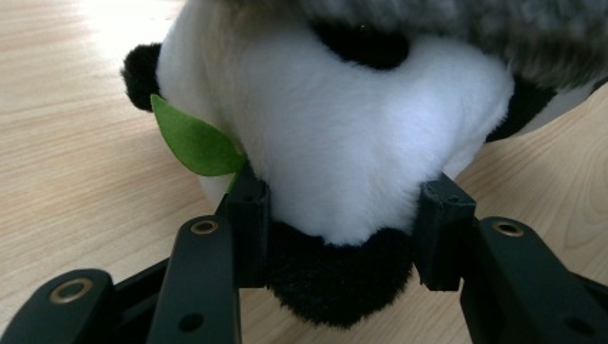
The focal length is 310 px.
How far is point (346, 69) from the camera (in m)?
0.084
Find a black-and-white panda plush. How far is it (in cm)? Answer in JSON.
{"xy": [360, 91], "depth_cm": 8.4}
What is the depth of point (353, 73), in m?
0.084
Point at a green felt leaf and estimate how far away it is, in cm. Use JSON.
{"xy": [204, 148], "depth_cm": 11.9}
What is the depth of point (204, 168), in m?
0.121
